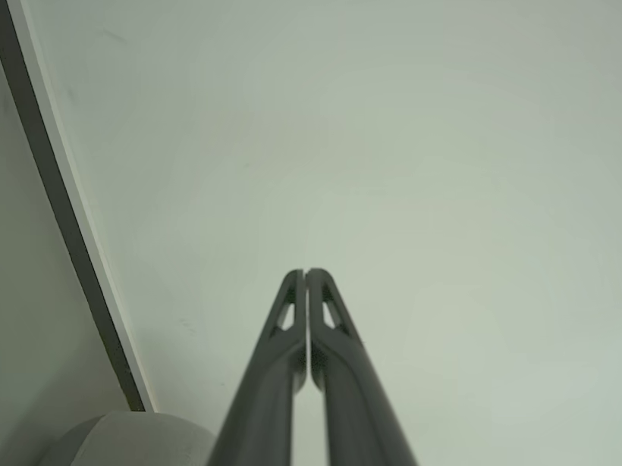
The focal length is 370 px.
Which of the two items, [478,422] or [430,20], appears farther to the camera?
[478,422]

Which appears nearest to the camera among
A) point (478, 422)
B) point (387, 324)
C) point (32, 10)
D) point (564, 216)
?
point (32, 10)

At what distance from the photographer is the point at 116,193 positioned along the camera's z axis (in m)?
0.649

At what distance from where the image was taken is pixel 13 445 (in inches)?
21.43

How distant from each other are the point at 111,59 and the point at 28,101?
164 mm

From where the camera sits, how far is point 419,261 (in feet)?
2.310

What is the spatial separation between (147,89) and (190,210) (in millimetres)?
208

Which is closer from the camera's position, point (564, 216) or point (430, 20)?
point (430, 20)

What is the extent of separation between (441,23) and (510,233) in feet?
1.233

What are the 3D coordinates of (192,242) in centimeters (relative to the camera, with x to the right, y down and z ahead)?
(-22.4, 1.8, 69.0)

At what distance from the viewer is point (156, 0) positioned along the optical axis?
519mm

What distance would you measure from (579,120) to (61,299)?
957 mm

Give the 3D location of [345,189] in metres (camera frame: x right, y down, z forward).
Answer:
(0.059, -0.074, 0.642)

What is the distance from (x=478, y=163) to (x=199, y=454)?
68.4 cm

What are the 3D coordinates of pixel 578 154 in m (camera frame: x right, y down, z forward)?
(0.438, -0.128, 0.612)

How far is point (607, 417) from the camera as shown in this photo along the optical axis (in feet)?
2.876

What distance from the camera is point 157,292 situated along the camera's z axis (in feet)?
2.446

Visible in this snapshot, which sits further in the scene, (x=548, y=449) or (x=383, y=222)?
(x=548, y=449)

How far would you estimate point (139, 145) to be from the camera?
610 millimetres

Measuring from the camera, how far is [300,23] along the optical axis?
53.3 cm

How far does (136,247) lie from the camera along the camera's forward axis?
69.9 cm

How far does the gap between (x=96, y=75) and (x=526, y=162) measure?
2.306 ft

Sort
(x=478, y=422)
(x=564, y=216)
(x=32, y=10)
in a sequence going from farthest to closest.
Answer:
(x=478, y=422)
(x=564, y=216)
(x=32, y=10)
